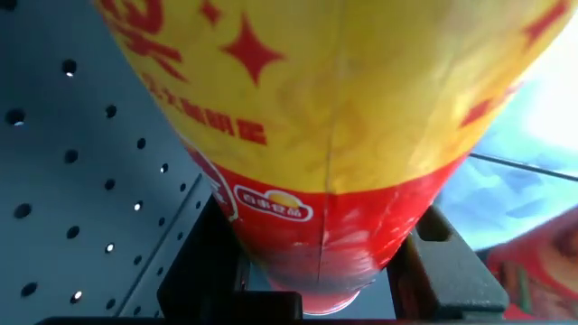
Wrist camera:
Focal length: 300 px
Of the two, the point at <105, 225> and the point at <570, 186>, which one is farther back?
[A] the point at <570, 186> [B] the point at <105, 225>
[A]
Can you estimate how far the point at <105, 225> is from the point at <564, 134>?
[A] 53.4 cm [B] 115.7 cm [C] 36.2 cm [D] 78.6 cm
[C]
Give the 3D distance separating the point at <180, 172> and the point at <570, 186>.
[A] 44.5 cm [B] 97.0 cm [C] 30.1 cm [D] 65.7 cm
[C]
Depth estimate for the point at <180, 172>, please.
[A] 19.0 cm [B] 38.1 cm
[A]
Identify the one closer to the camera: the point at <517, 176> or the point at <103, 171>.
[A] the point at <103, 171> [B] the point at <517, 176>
[A]
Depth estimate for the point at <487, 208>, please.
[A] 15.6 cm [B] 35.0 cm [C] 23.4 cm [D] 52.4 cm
[C]
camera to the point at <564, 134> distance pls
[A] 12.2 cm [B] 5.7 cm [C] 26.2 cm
[C]
